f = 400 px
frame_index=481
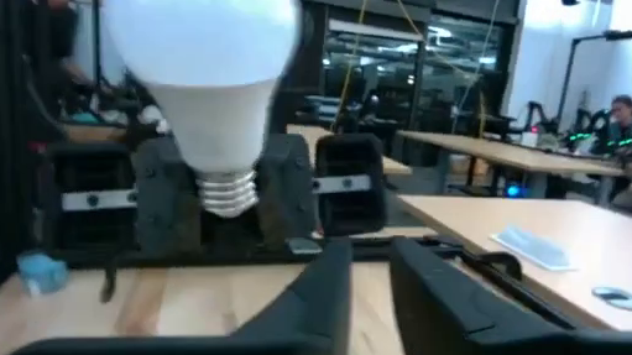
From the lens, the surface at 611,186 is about 9 feet away.
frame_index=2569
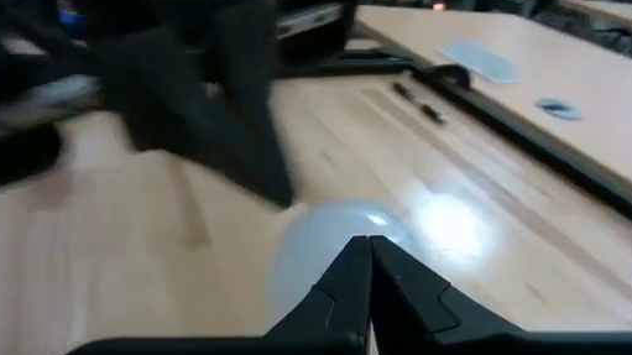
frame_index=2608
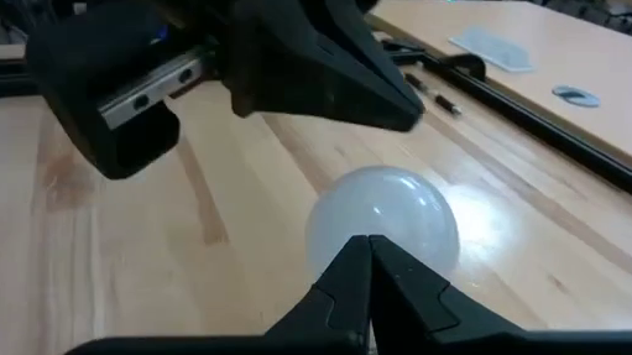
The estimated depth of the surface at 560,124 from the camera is 2 feet.
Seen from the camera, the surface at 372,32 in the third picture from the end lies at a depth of 15 feet.
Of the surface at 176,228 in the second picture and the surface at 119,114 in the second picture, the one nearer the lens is the surface at 119,114 in the second picture.
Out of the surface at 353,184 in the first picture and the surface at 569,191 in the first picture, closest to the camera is the surface at 353,184 in the first picture.
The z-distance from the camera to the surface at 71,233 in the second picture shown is 1 foot.
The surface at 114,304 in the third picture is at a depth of 1 foot.
